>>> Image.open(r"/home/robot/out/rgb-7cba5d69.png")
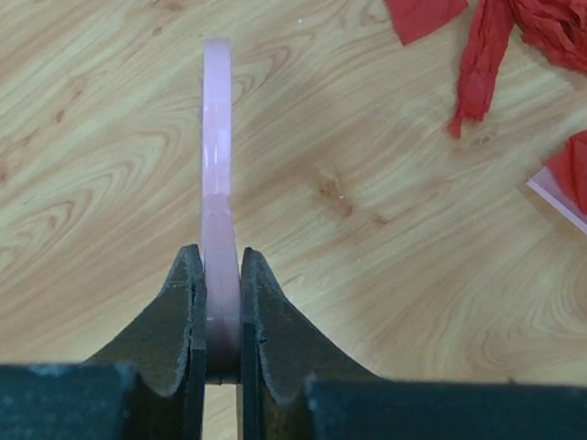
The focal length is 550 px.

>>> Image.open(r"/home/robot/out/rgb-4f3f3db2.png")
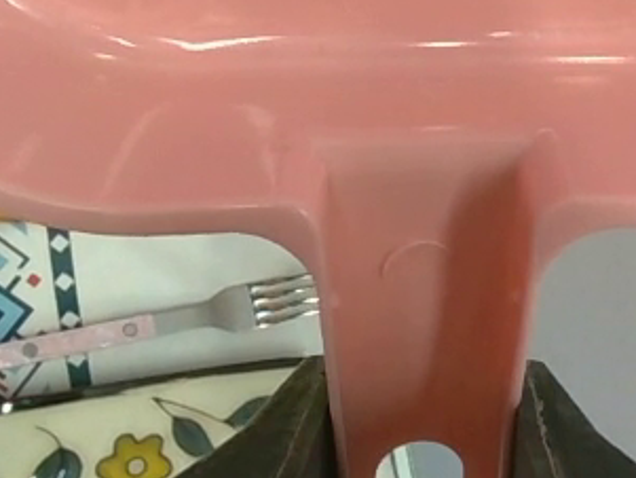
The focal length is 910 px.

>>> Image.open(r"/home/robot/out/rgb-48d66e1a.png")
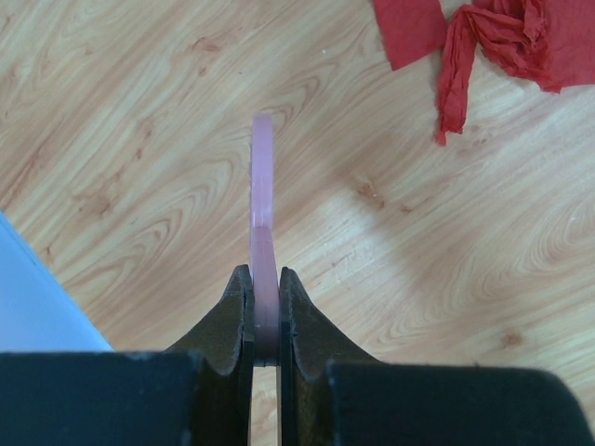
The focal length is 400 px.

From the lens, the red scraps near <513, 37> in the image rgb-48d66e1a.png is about 10.7 inches away.
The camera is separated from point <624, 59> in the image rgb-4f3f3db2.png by 4.5 inches.
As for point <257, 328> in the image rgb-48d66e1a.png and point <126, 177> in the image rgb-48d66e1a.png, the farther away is point <126, 177> in the image rgb-48d66e1a.png.
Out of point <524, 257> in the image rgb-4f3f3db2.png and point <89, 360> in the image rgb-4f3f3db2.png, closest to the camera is point <524, 257> in the image rgb-4f3f3db2.png.
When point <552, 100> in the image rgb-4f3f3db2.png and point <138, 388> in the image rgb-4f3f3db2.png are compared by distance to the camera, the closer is point <552, 100> in the image rgb-4f3f3db2.png.
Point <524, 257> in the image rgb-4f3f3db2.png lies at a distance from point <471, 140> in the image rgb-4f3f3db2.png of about 0.6 inches.
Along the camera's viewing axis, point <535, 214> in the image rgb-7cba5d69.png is 12.7 inches out.
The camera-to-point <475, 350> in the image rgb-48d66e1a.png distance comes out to 13.8 inches.
